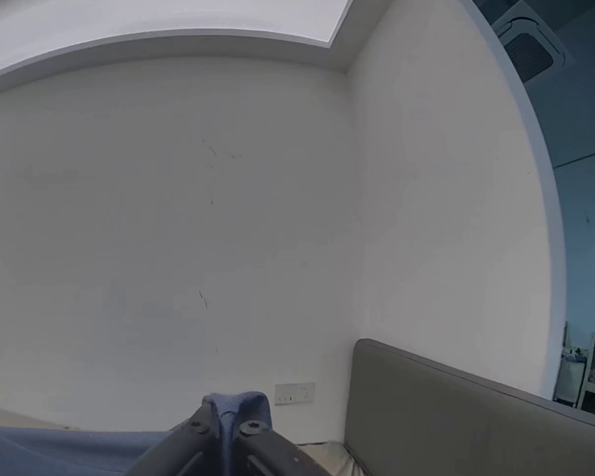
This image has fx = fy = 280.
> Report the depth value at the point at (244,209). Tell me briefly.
From the viewpoint of this photo, the point at (244,209) is 111.4 centimeters away.
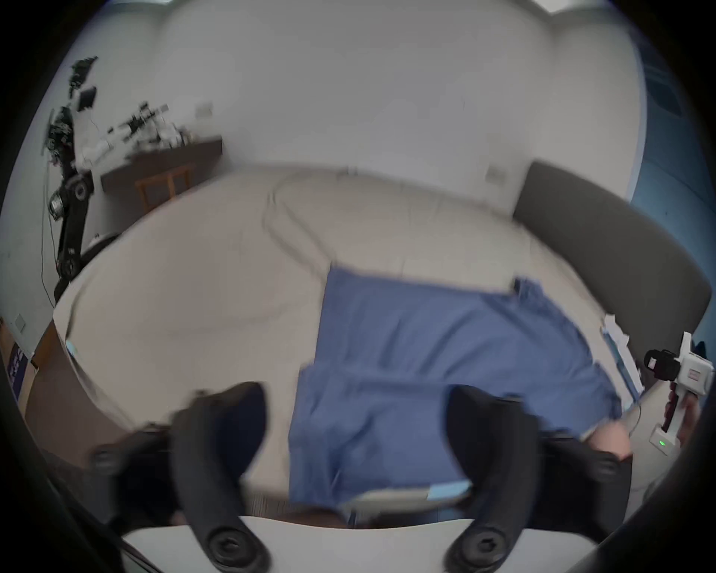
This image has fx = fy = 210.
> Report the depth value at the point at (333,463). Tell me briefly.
From the viewpoint of this photo, the point at (333,463) is 18.0 centimeters away.
